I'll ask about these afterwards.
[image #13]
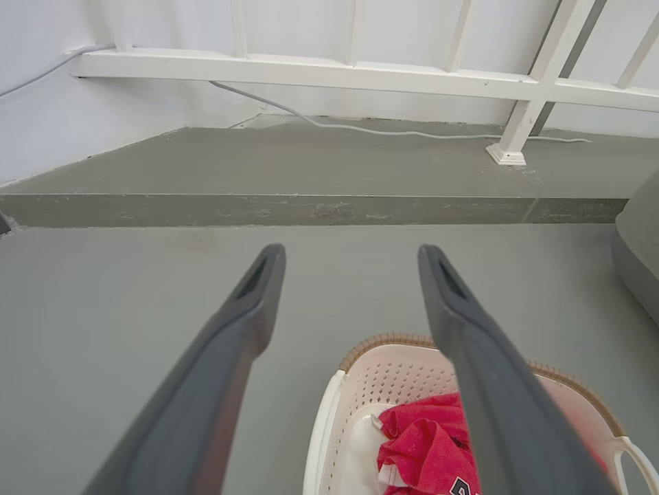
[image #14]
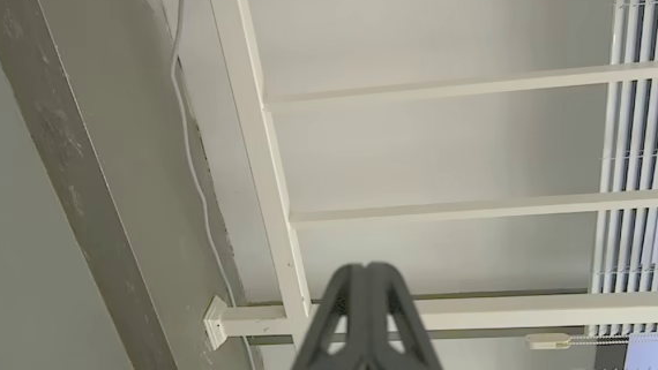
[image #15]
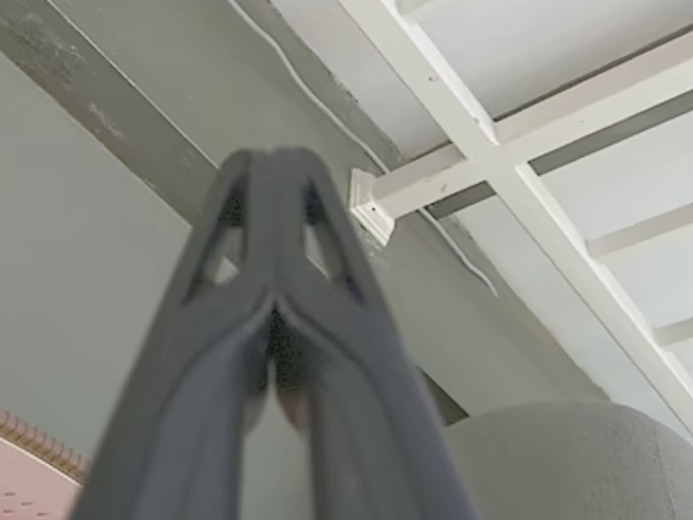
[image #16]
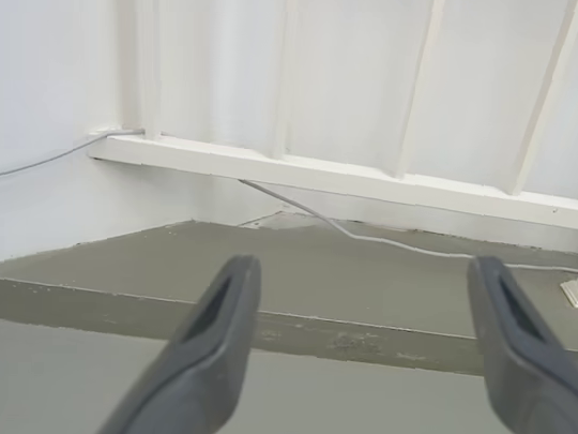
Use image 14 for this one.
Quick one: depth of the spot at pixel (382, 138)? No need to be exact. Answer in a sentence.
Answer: Looking through the camera, the spot at pixel (382, 138) is about 106 cm away.
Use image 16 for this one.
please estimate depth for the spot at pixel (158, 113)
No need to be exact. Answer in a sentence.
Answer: As far as I can tell, the spot at pixel (158, 113) is 80 cm from the camera.
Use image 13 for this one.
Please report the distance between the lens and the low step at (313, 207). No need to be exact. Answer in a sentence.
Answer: The estimated depth of the low step at (313, 207) from the camera is 63 cm.
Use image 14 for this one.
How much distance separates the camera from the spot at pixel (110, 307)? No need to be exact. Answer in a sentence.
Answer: Measured from the camera, the spot at pixel (110, 307) is 81 cm away.
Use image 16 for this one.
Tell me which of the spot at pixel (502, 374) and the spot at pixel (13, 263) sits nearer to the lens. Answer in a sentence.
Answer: Between the spot at pixel (502, 374) and the spot at pixel (13, 263), the lens is nearest to the spot at pixel (502, 374).
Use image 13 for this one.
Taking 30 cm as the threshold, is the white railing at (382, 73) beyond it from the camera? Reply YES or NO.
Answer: YES
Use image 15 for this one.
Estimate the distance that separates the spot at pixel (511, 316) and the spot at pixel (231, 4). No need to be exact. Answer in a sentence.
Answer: The actual distance between the spot at pixel (511, 316) and the spot at pixel (231, 4) is close to 65 cm.
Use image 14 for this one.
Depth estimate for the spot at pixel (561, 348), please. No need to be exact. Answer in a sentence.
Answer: Measured from the camera, the spot at pixel (561, 348) is 109 cm away.
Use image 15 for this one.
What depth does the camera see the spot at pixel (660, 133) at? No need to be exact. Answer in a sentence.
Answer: The spot at pixel (660, 133) appears at a camera distance of 113 cm.
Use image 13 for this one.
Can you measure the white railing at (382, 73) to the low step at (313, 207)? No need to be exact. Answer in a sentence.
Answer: The white railing at (382, 73) and the low step at (313, 207) sit about 27 cm from each other.
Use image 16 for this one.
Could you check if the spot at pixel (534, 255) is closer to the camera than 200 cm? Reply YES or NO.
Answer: YES
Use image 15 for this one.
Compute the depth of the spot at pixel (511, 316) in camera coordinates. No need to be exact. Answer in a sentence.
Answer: As far as I can tell, the spot at pixel (511, 316) is 130 cm from the camera.
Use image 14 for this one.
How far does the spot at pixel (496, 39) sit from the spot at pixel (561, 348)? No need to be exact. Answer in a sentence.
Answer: The vector from the spot at pixel (561, 348) to the spot at pixel (496, 39) has a length of 60 cm.
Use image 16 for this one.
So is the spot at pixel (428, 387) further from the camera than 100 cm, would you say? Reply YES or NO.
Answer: NO
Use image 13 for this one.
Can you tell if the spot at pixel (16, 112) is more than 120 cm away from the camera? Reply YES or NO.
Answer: NO
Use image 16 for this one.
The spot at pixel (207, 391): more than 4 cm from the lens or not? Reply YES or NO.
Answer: YES
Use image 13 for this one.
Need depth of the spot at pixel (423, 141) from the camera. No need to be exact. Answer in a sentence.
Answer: The spot at pixel (423, 141) lies at roughly 78 cm from the camera.
